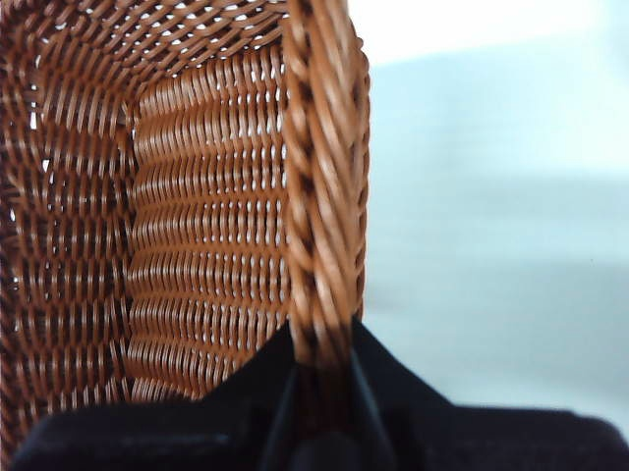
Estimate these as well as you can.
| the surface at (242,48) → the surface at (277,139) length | 5.1 cm |
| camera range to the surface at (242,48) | 20.9 cm |
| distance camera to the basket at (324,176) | 9.9 cm |
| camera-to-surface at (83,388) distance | 24.1 cm |
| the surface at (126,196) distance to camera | 26.0 cm |
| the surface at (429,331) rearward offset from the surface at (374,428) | 19.0 cm |
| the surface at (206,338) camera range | 21.5 cm |
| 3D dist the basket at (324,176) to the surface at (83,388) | 21.5 cm |
